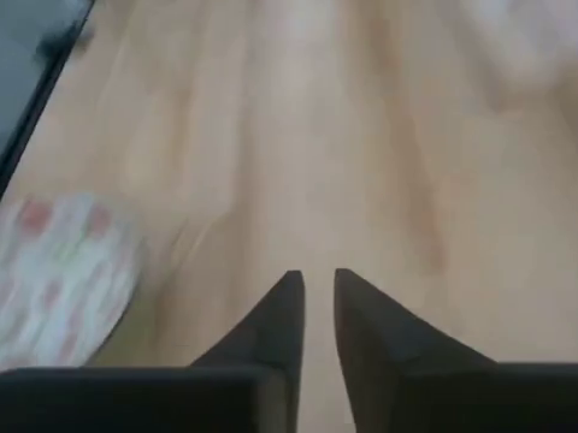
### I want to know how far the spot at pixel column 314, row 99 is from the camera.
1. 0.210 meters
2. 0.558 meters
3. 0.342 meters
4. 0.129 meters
3

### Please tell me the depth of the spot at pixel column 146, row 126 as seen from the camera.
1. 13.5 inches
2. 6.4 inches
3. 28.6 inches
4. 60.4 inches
1

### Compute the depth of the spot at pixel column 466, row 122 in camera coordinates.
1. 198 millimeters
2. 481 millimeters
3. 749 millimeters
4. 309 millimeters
4

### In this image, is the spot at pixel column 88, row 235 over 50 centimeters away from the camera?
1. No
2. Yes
1

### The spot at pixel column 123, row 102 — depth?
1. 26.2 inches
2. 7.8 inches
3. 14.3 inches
3

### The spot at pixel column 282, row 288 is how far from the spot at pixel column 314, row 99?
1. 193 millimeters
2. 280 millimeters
2

